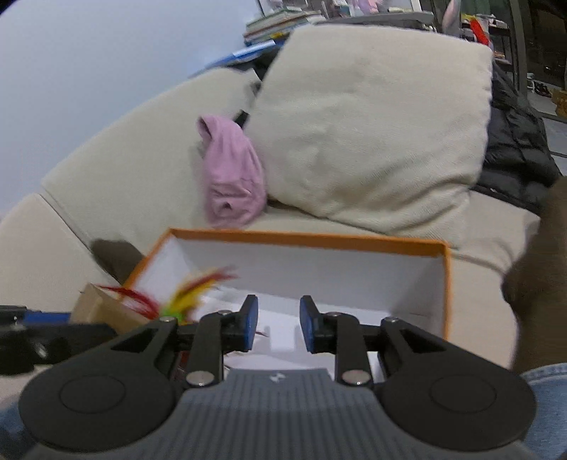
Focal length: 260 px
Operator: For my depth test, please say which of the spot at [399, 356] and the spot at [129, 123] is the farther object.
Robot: the spot at [129, 123]
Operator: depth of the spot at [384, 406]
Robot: approx. 5 cm
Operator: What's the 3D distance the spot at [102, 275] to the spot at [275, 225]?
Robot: approx. 26 cm
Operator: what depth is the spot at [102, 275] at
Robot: approx. 29 cm
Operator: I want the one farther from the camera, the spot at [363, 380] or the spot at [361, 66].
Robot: the spot at [361, 66]
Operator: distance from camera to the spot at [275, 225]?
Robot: approx. 40 cm
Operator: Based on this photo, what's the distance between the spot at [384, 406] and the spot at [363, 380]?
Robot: approx. 1 cm
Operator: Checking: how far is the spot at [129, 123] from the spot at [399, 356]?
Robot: approx. 48 cm
